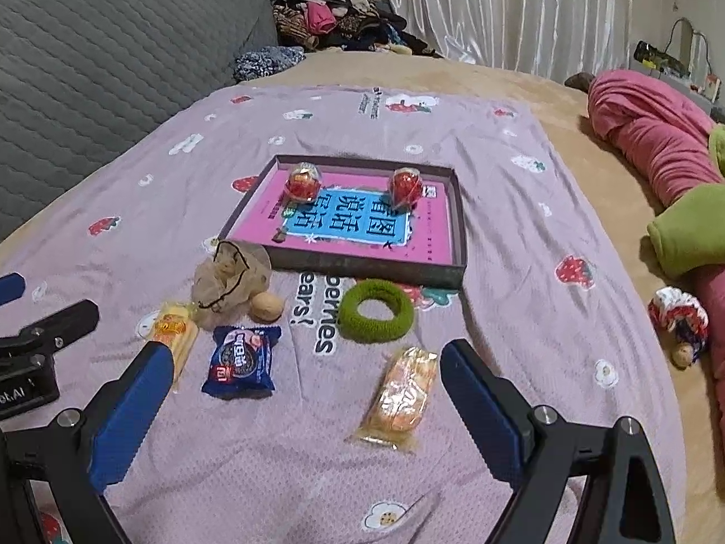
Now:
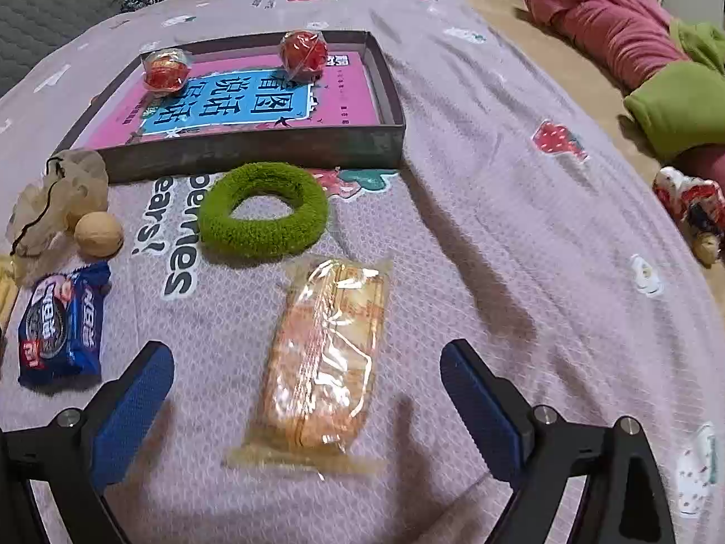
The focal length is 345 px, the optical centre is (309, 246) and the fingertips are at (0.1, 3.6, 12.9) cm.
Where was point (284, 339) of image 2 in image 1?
[388, 381]
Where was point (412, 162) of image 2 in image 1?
[466, 289]
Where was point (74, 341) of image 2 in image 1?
[262, 370]
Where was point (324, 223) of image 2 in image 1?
[410, 325]
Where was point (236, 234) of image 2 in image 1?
[363, 325]
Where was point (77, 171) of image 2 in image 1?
[255, 262]
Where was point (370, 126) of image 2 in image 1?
[445, 264]
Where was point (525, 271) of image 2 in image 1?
[519, 364]
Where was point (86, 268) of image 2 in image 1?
[264, 327]
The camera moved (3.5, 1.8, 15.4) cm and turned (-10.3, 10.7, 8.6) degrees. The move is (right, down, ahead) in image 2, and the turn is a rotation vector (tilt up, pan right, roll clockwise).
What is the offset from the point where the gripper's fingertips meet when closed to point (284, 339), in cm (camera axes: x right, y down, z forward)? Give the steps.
In image 1: (388, 381)
Lens distortion: too large to triangulate
Estimated depth ≈ 12.8 cm
Right of the camera = (x − centre x) × depth ÷ focal length = (284 − 309) × 12.8 ÷ 345 = -0.9 cm
Down from the camera = (y − centre y) × depth ÷ focal length = (339 − 246) × 12.8 ÷ 345 = 3.5 cm
Offset = (right, down, depth) − fingertips = (-0.9, 3.5, 12.8) − (0.1, 3.6, 12.9) = (-1.0, -0.1, -0.1) cm
Between the fingers? yes
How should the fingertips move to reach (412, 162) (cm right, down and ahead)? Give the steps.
In image 1: (466, 289)
Lens distortion: too large to triangulate
Estimated depth ≈ 23.2 cm
Right of the camera ≈ 7.3 cm
Down from the camera ≈ -6.0 cm
Offset = (right, down, depth) − fingertips = (7.3, -6.0, 23.2) − (0.1, 3.6, 12.9) = (7.2, -9.6, 10.3) cm
Between the fingers? no
